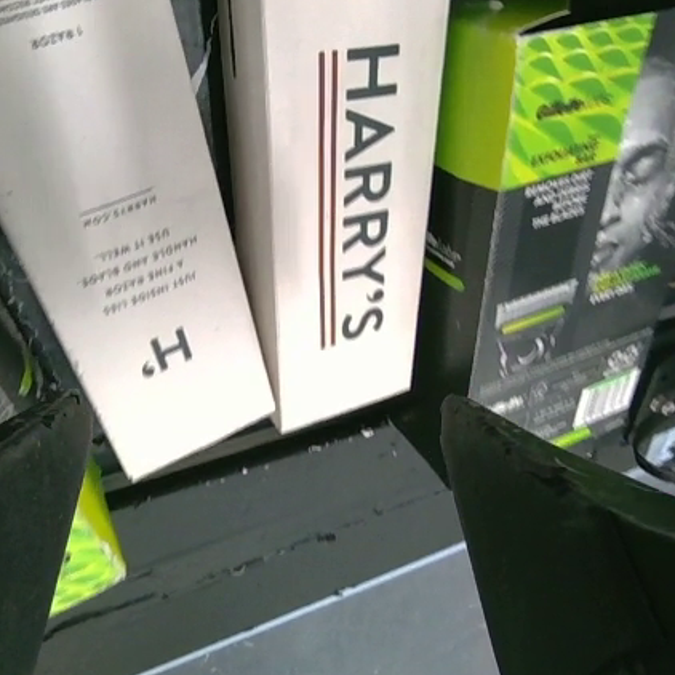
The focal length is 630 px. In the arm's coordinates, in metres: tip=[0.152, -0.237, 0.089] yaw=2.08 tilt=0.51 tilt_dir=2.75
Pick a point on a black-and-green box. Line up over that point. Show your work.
Black-and-green box: pixel (589, 99)
Spot straight below the gripper: (204, 313)
Offset right in the picture ≈ 0.114 m
Offset up in the picture ≈ 0.059 m
Picture right, in the arm's axes = (cos(yaw), sin(yaw)) = (cos(2.08), sin(2.08)) = (-0.487, 0.873)
Picture up, in the arm's axes = (-sin(yaw), cos(yaw)) = (-0.873, -0.487)
Move = offset right × picture right + offset up × picture up = 0.114 × (-0.487, 0.873) + 0.059 × (-0.873, -0.487) = (-0.107, 0.071) m
New position = tip + move = (0.152, -0.237) + (-0.107, 0.071) = (0.045, -0.166) m
Distance to move = √((-0.107)² + 0.071²) = 0.128 m
Lined up before the move (within 0.02 m)? 0.128 ≥ 0.02, so no
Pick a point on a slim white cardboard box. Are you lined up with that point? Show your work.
Slim white cardboard box: pixel (45, 40)
Spot straight below the gripper: (204, 313)
Offset right in the picture ≈ -0.033 m
Offset up in the picture ≈ 0.077 m
Picture right, in the arm's axes = (cos(yaw), sin(yaw)) = (cos(2.08), sin(2.08)) = (-0.487, 0.873)
Picture up, in the arm's axes = (-sin(yaw), cos(yaw)) = (-0.873, -0.487)
Move = offset right × picture right + offset up × picture up = -0.033 × (-0.487, 0.873) + 0.077 × (-0.873, -0.487) = (-0.051, -0.066) m
New position = tip + move = (0.152, -0.237) + (-0.051, -0.066) = (0.101, -0.303) m
Distance to move = √((-0.051)² + (-0.066)²) = 0.083 m
Lined up (within 0.02 m)? 0.083 ≥ 0.02, so no
